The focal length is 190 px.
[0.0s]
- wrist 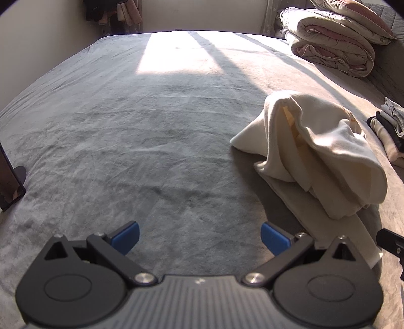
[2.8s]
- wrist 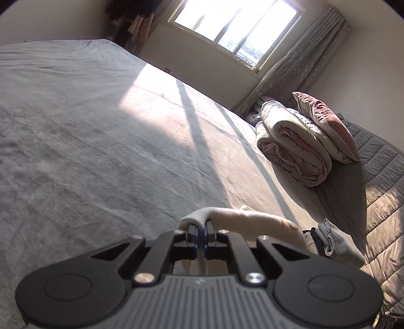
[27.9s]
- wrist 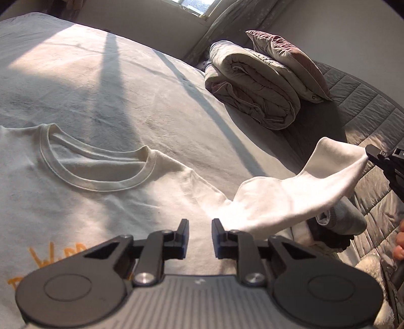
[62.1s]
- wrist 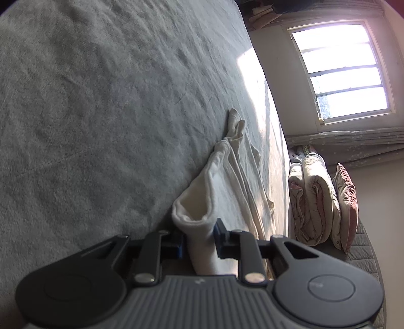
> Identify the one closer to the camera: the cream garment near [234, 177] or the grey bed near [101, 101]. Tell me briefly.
Closer: the grey bed
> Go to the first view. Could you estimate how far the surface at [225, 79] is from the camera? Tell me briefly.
Around 450 millimeters.
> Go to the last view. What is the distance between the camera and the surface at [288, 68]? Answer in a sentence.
The surface at [288, 68] sits about 1969 millimeters away.
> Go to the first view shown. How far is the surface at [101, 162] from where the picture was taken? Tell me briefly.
266 millimeters or so.
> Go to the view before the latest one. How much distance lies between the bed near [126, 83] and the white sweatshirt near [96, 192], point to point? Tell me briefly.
Straight line: 353 millimeters.
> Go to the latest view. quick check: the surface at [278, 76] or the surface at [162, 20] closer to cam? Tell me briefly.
The surface at [162, 20], it seems.
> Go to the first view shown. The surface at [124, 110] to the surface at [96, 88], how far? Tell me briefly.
217 millimeters
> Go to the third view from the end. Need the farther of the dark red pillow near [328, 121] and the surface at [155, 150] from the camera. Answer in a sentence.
The dark red pillow near [328, 121] is further.
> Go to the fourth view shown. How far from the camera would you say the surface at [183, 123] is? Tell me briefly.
Somewhere near 186 millimeters.
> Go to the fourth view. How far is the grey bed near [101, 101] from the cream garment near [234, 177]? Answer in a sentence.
It comes to 193 millimeters.
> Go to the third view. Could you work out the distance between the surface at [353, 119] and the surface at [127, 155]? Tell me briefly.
Best guess: 1057 millimeters.
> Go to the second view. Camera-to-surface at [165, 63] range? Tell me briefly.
About 2155 millimeters.
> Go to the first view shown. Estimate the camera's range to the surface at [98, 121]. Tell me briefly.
Looks like 341 millimeters.
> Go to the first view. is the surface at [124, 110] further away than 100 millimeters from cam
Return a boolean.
true
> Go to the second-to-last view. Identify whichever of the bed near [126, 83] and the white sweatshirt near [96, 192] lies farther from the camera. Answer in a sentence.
The more distant is the bed.
